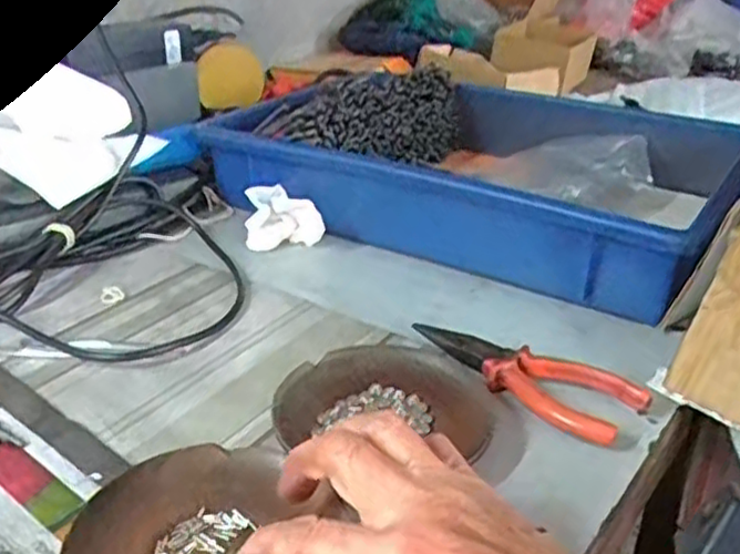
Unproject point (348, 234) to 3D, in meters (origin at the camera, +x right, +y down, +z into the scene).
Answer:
(-0.018, -0.035, 0.630)

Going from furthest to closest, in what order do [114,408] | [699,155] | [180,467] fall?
[699,155], [114,408], [180,467]

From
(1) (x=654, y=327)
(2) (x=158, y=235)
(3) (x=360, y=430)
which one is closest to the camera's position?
(3) (x=360, y=430)

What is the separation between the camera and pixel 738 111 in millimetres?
1026

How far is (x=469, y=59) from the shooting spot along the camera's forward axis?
1.007 metres

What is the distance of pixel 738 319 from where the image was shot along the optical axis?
1.366 ft

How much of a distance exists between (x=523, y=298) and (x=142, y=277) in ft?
0.916

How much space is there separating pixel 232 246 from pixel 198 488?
0.286m

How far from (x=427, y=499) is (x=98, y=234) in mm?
430

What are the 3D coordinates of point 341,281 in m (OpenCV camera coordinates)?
(-0.021, 0.004, 0.568)

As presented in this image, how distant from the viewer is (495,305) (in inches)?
21.25

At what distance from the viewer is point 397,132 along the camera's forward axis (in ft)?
2.339

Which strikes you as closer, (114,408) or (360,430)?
(360,430)

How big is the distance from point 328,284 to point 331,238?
0.244ft

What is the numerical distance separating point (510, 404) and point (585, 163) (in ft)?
1.164

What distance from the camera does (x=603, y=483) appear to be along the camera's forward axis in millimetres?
374

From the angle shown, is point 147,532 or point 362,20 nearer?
point 147,532

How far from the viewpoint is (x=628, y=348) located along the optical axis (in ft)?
1.587

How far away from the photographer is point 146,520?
334 millimetres

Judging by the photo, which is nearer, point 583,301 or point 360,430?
point 360,430

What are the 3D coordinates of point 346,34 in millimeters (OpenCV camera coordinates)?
(-32, -326, 1024)

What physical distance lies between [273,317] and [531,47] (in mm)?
730

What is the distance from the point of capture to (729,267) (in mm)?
418
